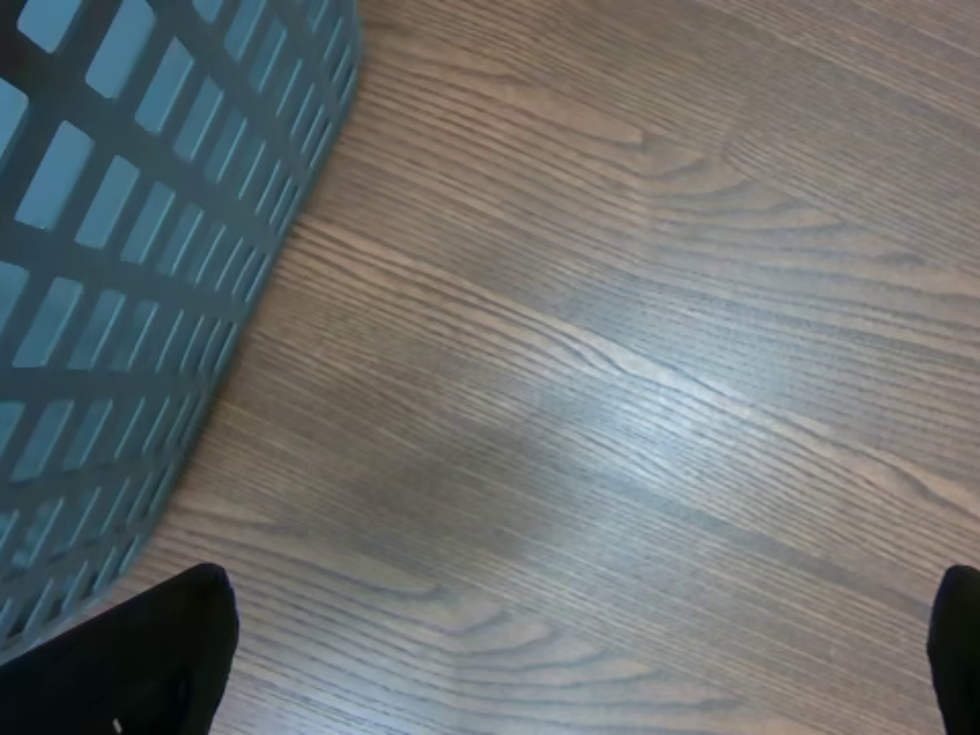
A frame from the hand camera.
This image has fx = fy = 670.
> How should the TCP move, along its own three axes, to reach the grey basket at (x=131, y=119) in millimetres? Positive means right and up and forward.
(-119, 55, 118)
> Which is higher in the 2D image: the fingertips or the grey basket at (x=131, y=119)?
the grey basket at (x=131, y=119)
